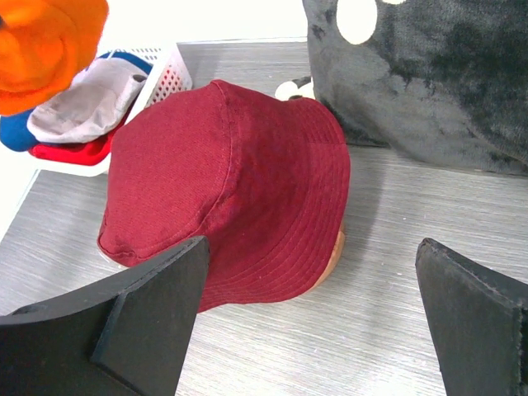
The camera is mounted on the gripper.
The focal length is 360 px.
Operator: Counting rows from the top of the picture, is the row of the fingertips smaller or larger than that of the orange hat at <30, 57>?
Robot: Larger.
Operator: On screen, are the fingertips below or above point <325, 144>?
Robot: Below.
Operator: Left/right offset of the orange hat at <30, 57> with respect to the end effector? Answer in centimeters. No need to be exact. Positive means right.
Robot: -30
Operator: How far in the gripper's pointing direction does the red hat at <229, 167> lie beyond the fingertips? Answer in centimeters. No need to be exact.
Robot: 9
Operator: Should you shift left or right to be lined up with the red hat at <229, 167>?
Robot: left
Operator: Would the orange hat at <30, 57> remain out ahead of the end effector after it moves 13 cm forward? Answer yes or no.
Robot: Yes.
